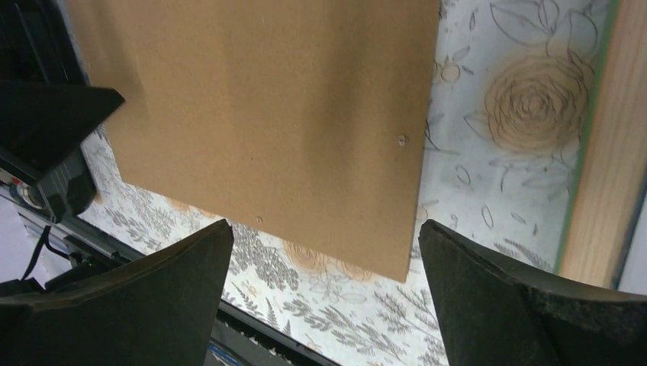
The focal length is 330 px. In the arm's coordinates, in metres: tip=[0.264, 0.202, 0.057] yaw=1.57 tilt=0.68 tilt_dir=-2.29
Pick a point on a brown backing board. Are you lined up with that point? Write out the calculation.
Brown backing board: pixel (272, 88)
Going straight down, the gripper lands at: (373, 184)
Gap right in the picture ≈ -0.069 m
Gap up in the picture ≈ 0.049 m
Picture right, in the arm's axes = (cos(yaw), sin(yaw)) = (cos(1.57), sin(1.57)) = (0.001, 1.000)
Picture up, in the arm's axes = (-sin(yaw), cos(yaw)) = (-1.000, 0.001)
Move = gap right × picture right + gap up × picture up = -0.069 × (0.001, 1.000) + 0.049 × (-1.000, 0.001) = (-0.049, -0.069) m
New position = tip + move = (0.264, 0.202) + (-0.049, -0.069) = (0.215, 0.133) m
Distance to move = √((-0.049)² + (-0.069)²) = 0.085 m
Lined up (within 0.02 m)? 0.085 ≥ 0.02, so no
